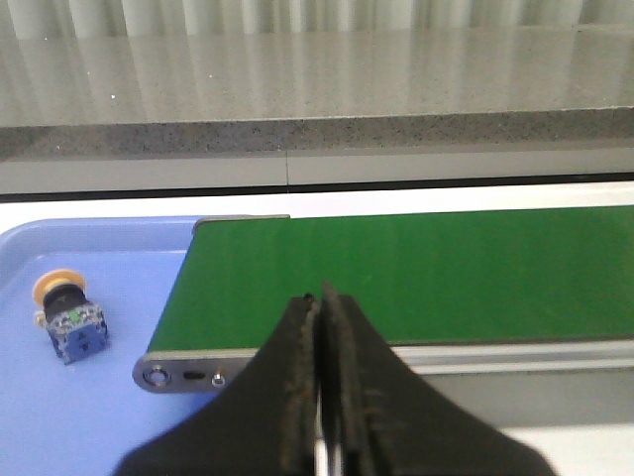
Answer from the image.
Prompt: Of the surface at (579, 248) and the surface at (231, 370), which sits deeper in the scene?
Response: The surface at (579, 248)

Prompt: Is the surface at (548, 290) located more distant from the camera compared to the surface at (240, 166)? (yes/no)
Response: No

Prompt: Is the surface at (537, 359) nearer to the camera than the surface at (84, 368), or the other way round?
Response: The surface at (537, 359)

Prompt: From where this photo was taken, how far away is the surface at (196, 323)? Round it. Don't use digits.
Response: Twenty-nine centimetres

Prompt: How far is the surface at (240, 166) from the surface at (84, 368)? Round it. Don't use digits.
Response: Twenty-nine centimetres

